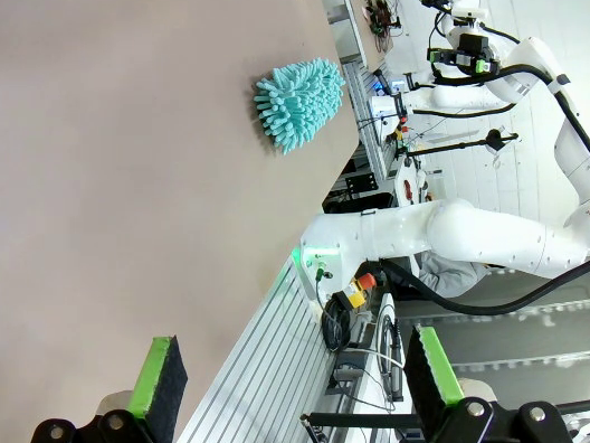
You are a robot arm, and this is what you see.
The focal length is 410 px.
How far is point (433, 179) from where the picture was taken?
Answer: 137.7 in
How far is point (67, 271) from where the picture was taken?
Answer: 9.6 in
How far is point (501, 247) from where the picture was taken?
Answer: 28.9 in
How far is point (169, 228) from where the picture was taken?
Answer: 13.6 in
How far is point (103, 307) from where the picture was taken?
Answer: 10.5 in
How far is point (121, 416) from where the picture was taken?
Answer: 3.6 in
